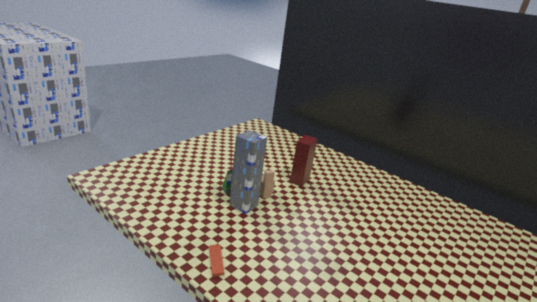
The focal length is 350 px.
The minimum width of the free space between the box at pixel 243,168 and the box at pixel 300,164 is 14.2 centimeters.
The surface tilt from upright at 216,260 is 90 degrees.
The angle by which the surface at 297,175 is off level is 90 degrees.
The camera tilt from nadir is 64 degrees.
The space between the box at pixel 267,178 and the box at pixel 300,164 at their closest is 8.5 centimeters.
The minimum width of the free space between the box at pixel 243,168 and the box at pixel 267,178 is 3.2 centimeters.
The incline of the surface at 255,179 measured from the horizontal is 90 degrees.
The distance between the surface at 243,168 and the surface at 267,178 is 9.6 centimeters.
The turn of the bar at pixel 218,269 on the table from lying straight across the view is 77 degrees.
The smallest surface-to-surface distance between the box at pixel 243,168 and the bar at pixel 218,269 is 11.8 centimeters.
